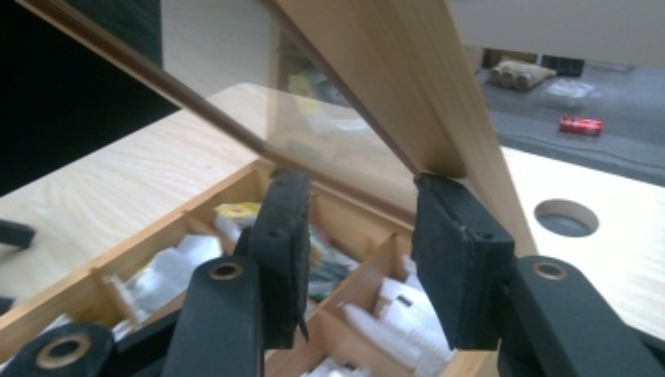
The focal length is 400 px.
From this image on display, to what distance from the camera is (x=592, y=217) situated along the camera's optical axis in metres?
0.348

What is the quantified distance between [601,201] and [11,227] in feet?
1.840

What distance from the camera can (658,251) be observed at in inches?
12.23

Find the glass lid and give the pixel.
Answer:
[379,67]

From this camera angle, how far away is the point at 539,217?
364mm

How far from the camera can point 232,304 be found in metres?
0.060

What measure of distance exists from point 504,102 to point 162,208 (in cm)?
169.3

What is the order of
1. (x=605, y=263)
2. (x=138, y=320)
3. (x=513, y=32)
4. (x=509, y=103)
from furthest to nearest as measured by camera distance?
(x=509, y=103) > (x=513, y=32) > (x=605, y=263) > (x=138, y=320)

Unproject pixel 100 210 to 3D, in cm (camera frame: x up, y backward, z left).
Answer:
(-2.4, -43.9, 25.8)

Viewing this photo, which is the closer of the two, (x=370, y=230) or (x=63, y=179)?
(x=370, y=230)

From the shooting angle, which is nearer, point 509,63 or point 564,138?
point 564,138

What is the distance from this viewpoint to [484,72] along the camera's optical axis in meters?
2.006

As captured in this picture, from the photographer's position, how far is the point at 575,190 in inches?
14.72

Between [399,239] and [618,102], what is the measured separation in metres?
1.869

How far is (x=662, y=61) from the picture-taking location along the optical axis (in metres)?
1.215

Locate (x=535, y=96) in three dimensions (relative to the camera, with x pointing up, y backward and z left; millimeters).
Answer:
(410, -1775, -904)

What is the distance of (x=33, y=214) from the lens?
1.466ft

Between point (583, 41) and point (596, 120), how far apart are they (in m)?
0.403
